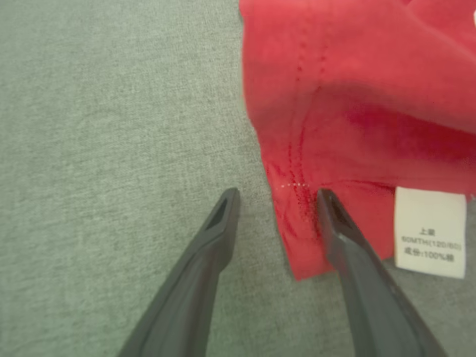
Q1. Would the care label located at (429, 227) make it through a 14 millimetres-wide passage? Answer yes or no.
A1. No.

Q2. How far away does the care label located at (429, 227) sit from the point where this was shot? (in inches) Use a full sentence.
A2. The distance between the lens and the care label located at (429, 227) is 4 inches.

